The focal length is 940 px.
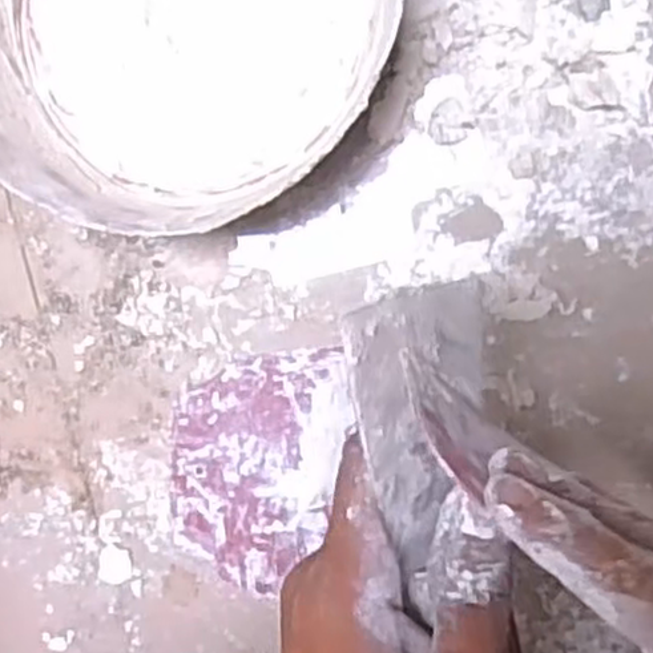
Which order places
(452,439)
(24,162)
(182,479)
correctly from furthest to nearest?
(182,479), (24,162), (452,439)

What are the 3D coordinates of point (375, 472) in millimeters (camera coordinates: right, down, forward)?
(13, 39, 258)

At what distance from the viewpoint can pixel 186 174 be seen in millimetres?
407

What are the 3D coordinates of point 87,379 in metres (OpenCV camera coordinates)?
(-0.110, 0.024, 0.429)

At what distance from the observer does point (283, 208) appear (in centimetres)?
41.0

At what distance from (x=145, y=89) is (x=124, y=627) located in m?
0.245

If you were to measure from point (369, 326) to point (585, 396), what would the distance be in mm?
187

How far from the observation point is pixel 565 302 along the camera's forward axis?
39.8 cm

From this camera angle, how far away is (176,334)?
1.386 ft

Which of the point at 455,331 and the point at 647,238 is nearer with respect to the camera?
the point at 455,331

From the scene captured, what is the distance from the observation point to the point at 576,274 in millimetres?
400

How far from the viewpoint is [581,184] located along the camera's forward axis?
15.56 inches

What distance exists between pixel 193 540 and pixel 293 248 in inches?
5.45

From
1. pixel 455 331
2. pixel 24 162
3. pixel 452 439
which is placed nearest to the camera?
pixel 452 439

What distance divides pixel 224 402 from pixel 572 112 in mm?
194

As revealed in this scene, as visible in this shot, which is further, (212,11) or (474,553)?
(212,11)

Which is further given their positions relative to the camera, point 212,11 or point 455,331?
point 212,11

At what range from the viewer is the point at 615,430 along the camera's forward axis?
0.403 m

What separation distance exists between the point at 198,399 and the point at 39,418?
7.8cm

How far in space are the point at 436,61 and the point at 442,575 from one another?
22.2 cm

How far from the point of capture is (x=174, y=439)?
16.65 inches

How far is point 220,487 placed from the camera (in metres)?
0.421

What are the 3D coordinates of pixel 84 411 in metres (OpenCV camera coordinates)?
(-0.111, 0.039, 0.431)
